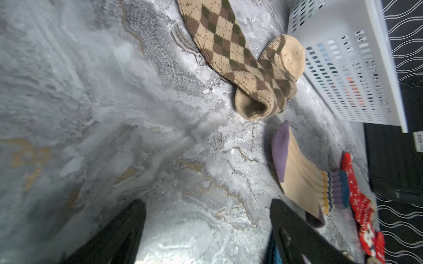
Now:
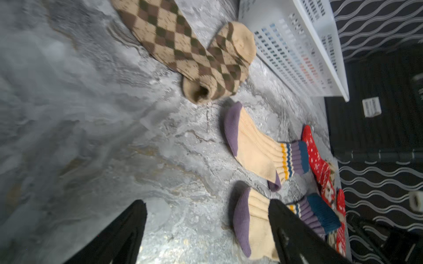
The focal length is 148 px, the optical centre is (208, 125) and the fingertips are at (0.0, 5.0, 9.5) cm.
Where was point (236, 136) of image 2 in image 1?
[285, 160]
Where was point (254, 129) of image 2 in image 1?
[298, 152]
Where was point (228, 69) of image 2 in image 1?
[278, 84]
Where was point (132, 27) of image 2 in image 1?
[194, 33]
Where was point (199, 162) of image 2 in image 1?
[243, 184]
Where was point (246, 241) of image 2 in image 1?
out of view
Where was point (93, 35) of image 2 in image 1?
[158, 38]
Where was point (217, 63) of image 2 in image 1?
[268, 76]
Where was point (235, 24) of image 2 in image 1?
[287, 38]
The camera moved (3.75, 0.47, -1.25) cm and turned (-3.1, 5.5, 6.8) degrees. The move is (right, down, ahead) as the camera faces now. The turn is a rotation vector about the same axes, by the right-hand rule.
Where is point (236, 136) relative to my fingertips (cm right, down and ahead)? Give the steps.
In image 1: (285, 160)
Lens distortion: small
Without the rotation = (285, 160) rotated by (3.1, -5.5, -6.8) degrees = (270, 142)
Shift in x = 270 - 236 = 34 px
Pixels from centre = 270 - 208 = 62 px
Depth = (focal length * move right - pixels from centre * move ahead) / shift = (148 * 3.75 - 62 * (-1.25)) / 34 = (555 - (-77.5)) / 34 = 632.5 / 34 = 18.6 cm
Right of the camera = (x - centre x) * depth / focal length = (236 - 208) * 18.6 / 148 = 3.5 cm
Down from the camera = (y - centre y) * depth / focal length = (136 - 125) * 18.6 / 148 = 1.4 cm
From the fingertips = (right, down, depth) - fingertips = (3.5, 1.4, 18.6) - (0.0, 5.0, 9.5) = (3.5, -3.6, 9.1) cm
Would the fingertips close on that exact spot? no
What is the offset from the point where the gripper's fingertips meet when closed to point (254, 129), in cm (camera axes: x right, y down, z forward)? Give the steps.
In image 1: (298, 152)
Lens distortion: small
Without the rotation = (298, 152) rotated by (3.1, -5.5, -6.8) degrees = (281, 133)
Shift in x = 281 - 254 = 27 px
Pixels from centre = 281 - 208 = 73 px
Depth = (focal length * move right - pixels from centre * move ahead) / shift = (148 * 3.75 - 73 * (-1.25)) / 27 = (555 - (-91.25)) / 27 = 646.25 / 27 = 23.9 cm
Right of the camera = (x - centre x) * depth / focal length = (254 - 208) * 23.9 / 148 = 7.4 cm
Down from the camera = (y - centre y) * depth / focal length = (129 - 125) * 23.9 / 148 = 0.6 cm
From the fingertips = (right, down, depth) - fingertips = (7.4, 0.6, 23.9) - (0.0, 5.0, 9.5) = (7.4, -4.4, 14.4) cm
Would the fingertips close on that exact spot? no
